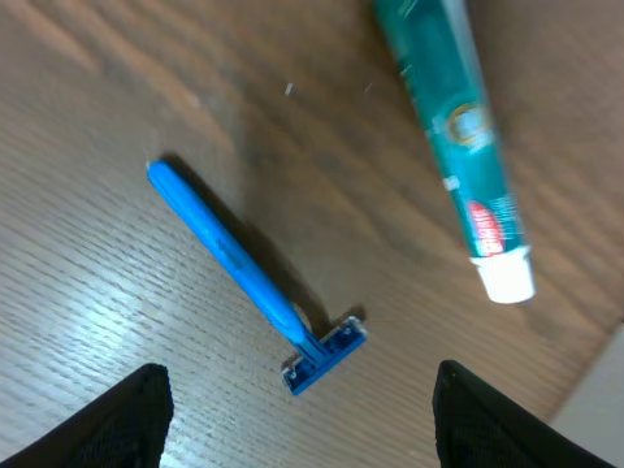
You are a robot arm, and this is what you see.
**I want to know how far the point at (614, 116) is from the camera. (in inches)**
Close to 7.7 inches.

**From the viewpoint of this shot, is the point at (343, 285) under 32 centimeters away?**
Yep.

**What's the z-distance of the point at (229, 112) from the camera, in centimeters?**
I'd estimate 16.9 centimeters.

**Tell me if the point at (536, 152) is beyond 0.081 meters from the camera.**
Yep.

